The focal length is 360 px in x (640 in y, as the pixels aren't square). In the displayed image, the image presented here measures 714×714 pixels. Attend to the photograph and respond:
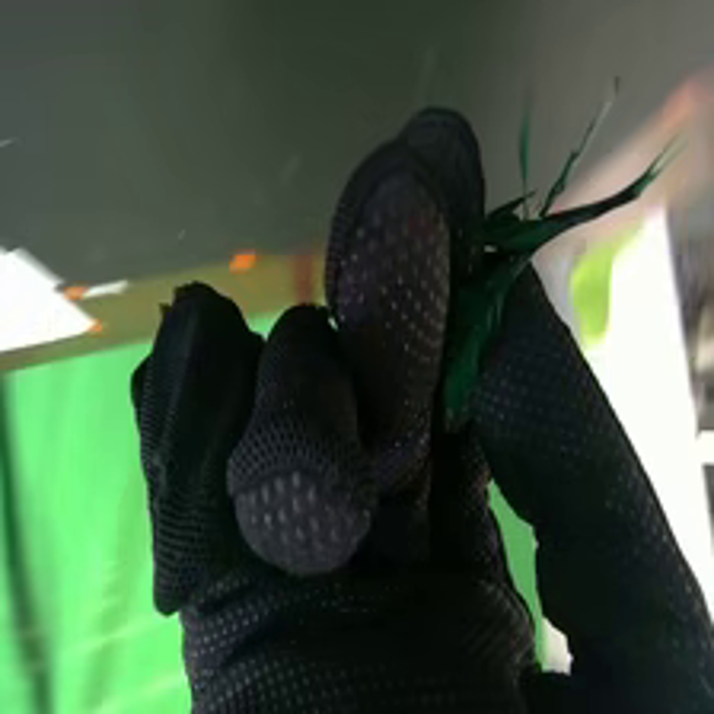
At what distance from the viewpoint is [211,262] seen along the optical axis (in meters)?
0.263

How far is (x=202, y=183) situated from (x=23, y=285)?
131mm

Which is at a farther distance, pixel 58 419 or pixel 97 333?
pixel 58 419

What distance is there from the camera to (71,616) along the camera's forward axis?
1.008m

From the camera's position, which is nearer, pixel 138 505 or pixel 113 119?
pixel 113 119

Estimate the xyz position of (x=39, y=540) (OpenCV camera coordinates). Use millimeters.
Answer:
(-911, 297, 1015)

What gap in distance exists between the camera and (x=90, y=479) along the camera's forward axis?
1.049 metres

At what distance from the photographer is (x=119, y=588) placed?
1.041 meters

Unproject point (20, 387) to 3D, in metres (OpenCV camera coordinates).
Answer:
(-0.984, 0.053, 1.034)

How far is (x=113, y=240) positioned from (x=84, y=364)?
1.103 meters

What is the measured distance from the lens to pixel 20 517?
3.328 ft

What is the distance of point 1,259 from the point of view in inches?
7.74

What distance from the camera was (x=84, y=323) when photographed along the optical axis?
288 mm

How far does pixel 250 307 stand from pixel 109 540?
98.0cm

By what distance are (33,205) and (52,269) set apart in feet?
0.185

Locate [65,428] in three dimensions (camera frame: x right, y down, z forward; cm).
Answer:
(-86.9, 12.3, 104.9)

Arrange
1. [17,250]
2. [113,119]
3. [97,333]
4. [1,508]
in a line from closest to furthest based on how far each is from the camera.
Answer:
[113,119] → [17,250] → [97,333] → [1,508]

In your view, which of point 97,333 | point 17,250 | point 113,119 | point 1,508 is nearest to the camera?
point 113,119

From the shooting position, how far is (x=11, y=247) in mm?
189

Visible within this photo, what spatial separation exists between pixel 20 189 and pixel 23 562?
1.215m

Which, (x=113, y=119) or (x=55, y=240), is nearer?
(x=113, y=119)

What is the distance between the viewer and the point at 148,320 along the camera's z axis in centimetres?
31.5

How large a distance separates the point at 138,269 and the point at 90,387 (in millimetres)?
1062
